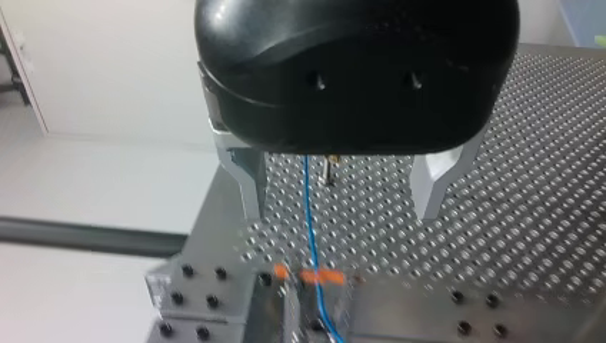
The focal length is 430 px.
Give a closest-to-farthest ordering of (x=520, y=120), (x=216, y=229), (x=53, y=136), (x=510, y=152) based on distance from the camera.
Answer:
(x=216, y=229) < (x=510, y=152) < (x=520, y=120) < (x=53, y=136)

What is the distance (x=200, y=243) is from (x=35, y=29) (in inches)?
58.84

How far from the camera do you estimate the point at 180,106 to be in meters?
1.68

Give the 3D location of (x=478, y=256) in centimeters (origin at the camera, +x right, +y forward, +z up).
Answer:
(16.9, 43.1, -7.4)

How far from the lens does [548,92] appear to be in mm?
730

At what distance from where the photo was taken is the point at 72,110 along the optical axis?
67.79 inches

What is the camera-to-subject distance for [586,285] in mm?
406

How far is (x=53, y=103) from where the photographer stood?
1.71m

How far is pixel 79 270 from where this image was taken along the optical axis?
1.27 meters

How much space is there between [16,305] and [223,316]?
1.09 m

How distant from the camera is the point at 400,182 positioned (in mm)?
522

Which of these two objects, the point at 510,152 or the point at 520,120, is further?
the point at 520,120

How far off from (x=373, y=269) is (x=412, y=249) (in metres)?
0.05

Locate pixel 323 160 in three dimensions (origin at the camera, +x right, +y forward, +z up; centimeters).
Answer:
(2.2, 54.6, 2.6)

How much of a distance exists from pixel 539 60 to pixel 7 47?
1.94 m

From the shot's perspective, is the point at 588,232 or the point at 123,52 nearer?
the point at 588,232

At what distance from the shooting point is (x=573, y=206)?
0.50m

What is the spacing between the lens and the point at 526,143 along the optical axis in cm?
60.0

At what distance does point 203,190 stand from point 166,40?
1.783 ft

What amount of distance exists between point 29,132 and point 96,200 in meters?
0.58

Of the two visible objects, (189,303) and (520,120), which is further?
(520,120)

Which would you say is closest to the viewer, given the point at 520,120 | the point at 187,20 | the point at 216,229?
the point at 216,229

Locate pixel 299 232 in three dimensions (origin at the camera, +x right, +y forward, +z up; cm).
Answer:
(-0.7, 44.7, -5.3)
